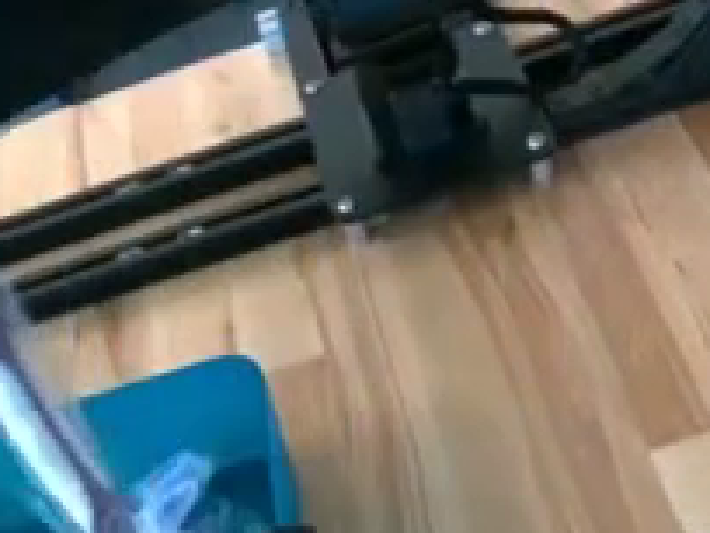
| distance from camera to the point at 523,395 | 535 mm |
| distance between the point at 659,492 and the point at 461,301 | 152 mm |
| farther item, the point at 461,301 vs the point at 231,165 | the point at 231,165 |
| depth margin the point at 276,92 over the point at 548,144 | 117 mm |
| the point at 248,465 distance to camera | 532 mm |
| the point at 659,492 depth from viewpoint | 481 mm |
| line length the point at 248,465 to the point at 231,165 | 209 mm |
